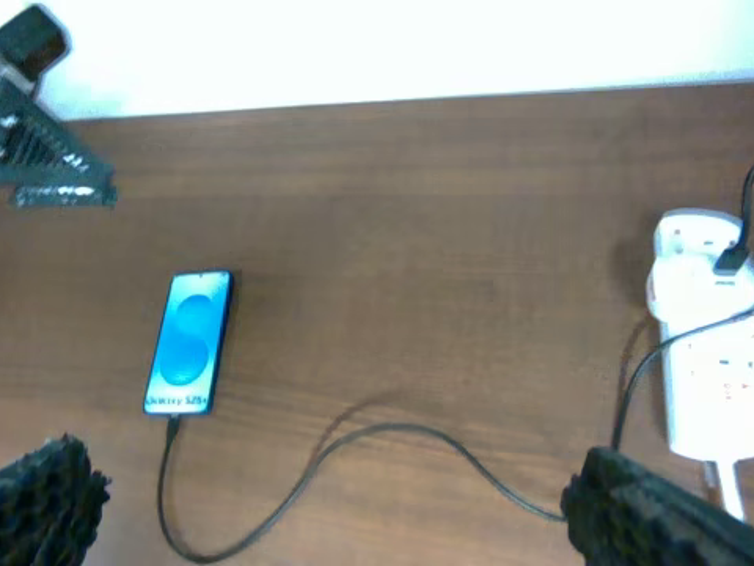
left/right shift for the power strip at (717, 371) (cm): 28.3 to the right
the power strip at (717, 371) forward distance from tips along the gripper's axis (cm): 24.7
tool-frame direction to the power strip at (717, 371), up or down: down
